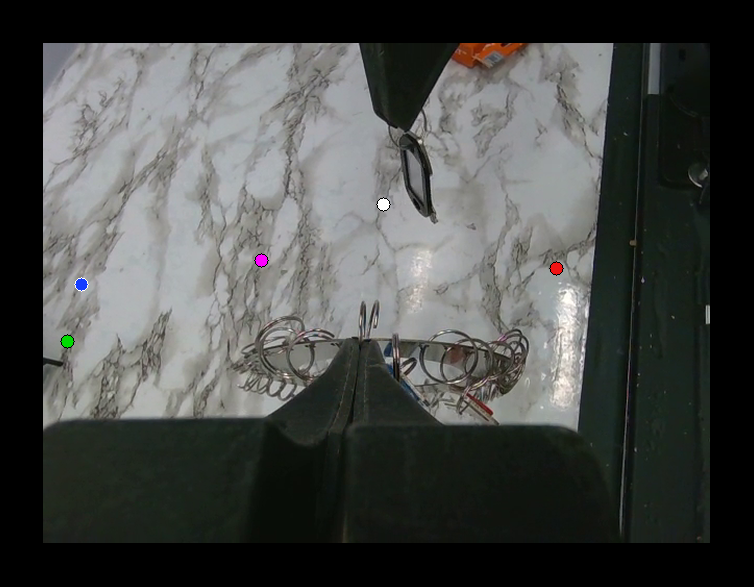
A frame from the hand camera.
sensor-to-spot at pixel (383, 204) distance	40.4 centimeters
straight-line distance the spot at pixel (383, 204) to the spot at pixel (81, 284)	32.8 centimeters
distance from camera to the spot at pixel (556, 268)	35.4 centimeters
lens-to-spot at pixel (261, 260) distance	40.2 centimeters
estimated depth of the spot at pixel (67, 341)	40.1 centimeters
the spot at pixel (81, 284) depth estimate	42.5 centimeters
